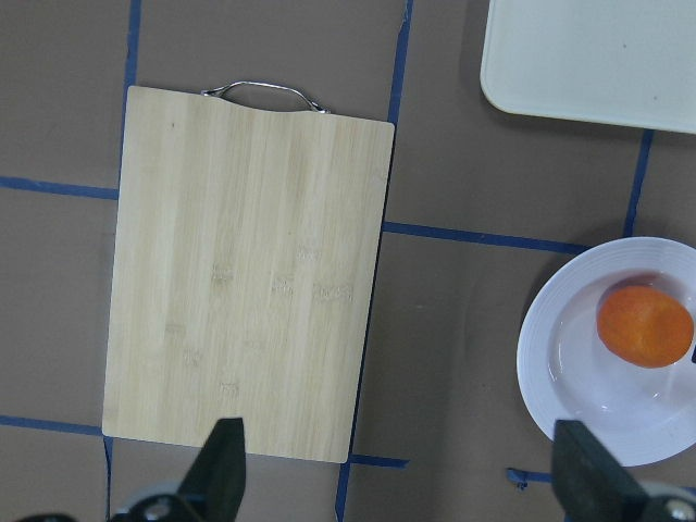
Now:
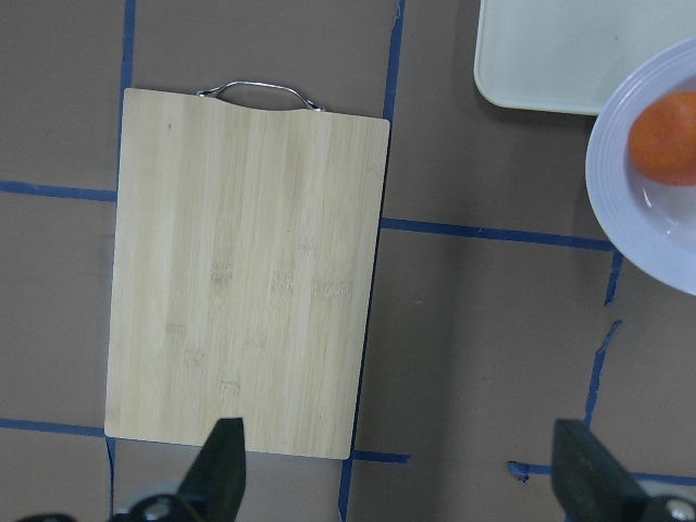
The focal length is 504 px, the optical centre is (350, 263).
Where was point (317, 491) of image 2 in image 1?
[313, 493]
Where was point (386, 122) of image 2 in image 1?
[391, 125]
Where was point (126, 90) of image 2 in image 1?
[130, 88]
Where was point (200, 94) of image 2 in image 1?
[204, 93]
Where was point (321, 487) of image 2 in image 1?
[318, 490]
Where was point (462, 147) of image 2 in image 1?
[467, 152]
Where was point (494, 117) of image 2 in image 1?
[500, 123]
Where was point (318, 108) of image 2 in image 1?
[322, 110]
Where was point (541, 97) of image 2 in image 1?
[547, 103]
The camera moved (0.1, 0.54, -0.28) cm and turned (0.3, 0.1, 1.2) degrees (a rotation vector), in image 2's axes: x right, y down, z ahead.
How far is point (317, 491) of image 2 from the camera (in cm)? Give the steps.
Same point in image 1: (313, 493)
Lens distortion: small
With the camera's turn undone = (313, 493) rotated by (-0.3, -0.1, -1.2) degrees = (317, 497)
Parallax in y = 497 - 491 = 6 px, too small to triangulate
Depth by eye ~ 52.1 cm
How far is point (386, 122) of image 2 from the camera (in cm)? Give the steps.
Same point in image 1: (391, 125)
Lens distortion: small
With the camera's turn undone = (391, 125) rotated by (-0.3, -0.1, -1.2) degrees = (387, 127)
Parallax in y = 127 - 122 = 5 px, too small to triangulate
Depth by eye ~ 46.4 cm
